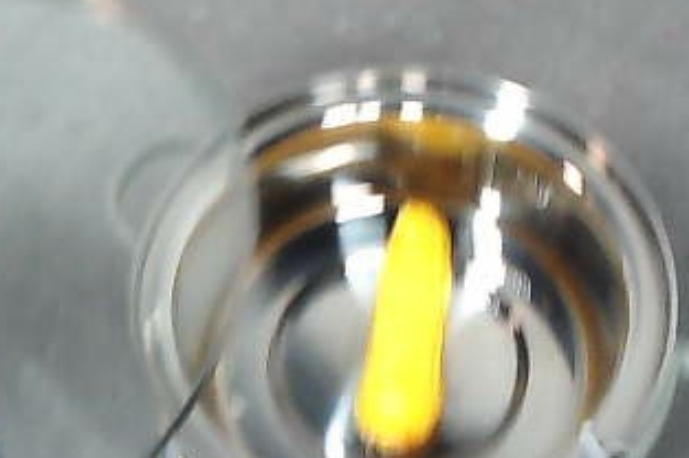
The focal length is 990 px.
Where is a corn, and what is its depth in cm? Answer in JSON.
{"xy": [403, 329], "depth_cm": 47.3}
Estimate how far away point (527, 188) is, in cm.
46.6
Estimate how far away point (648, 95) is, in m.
0.628
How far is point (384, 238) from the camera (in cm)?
52.3
